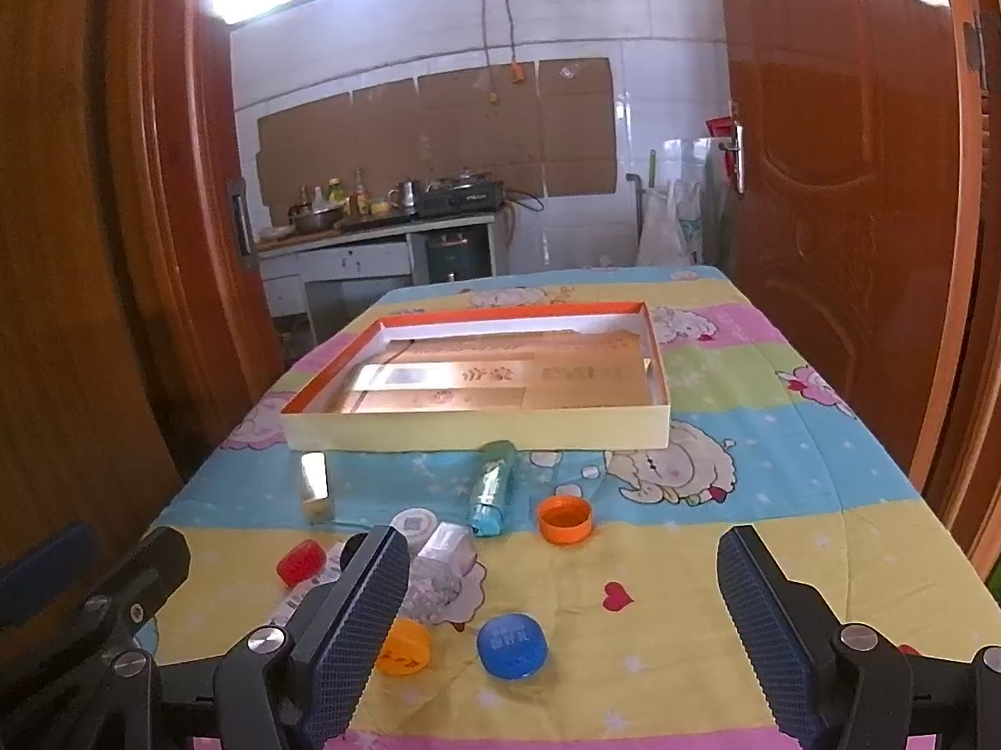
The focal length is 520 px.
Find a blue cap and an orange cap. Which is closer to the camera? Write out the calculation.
Blue cap: at (513, 649), depth ≈ 19.9 cm
Orange cap: at (565, 516), depth ≈ 28.8 cm
Comparison: 19.9 < 28.8
Answer: blue cap
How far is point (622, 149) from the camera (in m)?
2.197
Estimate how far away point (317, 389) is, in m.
0.424
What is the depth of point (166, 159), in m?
0.321
